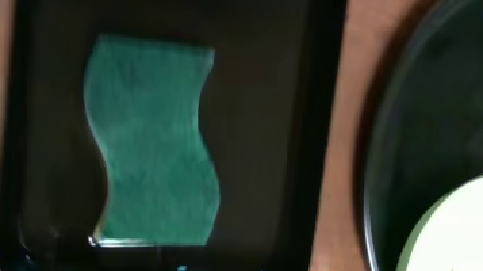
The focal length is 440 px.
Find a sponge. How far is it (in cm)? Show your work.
Position in the image: (153, 141)
Opposite edges: (147, 39), (156, 246)
Apparent span = √((156 - 147)² + (246 - 39)²) = 207 px
True span ≈ 12.7 cm
Depth = focal length × true span / apparent span = 440 × 12.7 / 207 = 27.0 cm
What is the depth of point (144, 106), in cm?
26.4
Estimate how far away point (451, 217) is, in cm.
32.3
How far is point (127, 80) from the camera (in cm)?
26.1
